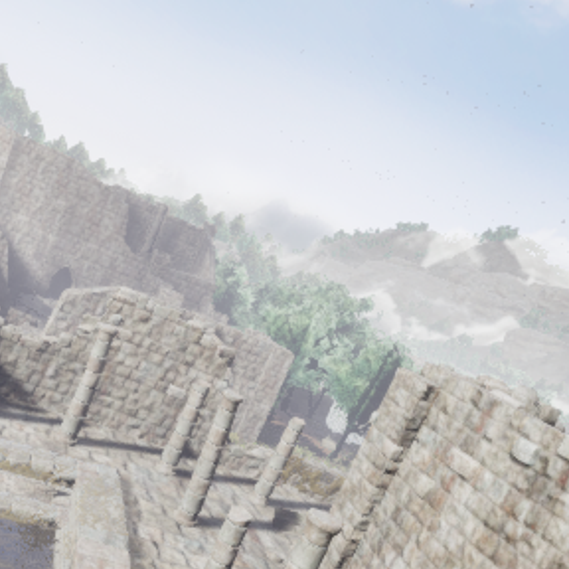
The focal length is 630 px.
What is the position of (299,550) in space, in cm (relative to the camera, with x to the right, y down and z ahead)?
(28, 450, 1020)

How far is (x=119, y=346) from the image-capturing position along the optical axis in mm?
21685

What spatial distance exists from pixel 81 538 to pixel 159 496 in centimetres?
515

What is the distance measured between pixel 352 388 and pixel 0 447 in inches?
1105

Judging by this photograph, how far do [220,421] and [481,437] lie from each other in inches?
277

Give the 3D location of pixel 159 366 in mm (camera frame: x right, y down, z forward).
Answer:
(-4504, 2956, 22190)

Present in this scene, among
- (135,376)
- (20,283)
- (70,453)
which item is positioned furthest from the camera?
(20,283)

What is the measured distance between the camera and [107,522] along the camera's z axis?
14.0m

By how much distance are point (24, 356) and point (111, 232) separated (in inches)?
1277

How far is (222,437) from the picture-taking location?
54.7 feet

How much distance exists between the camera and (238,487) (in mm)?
22012

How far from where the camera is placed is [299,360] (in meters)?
47.2

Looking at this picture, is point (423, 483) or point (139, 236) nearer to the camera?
point (423, 483)

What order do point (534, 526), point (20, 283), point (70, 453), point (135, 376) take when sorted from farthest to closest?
point (20, 283), point (135, 376), point (70, 453), point (534, 526)

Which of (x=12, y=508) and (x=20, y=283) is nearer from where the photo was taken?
(x=12, y=508)

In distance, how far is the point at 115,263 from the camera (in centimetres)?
5236

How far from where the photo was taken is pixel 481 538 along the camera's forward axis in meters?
11.1

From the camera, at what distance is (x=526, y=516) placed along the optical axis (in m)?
10.5

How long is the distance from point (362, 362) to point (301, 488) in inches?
685

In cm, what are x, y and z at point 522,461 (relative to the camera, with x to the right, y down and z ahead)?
(402, 307, 1104)

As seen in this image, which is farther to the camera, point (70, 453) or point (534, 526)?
point (70, 453)

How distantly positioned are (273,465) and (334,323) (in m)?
24.3

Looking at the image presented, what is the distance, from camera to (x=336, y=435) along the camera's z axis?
61.6 m
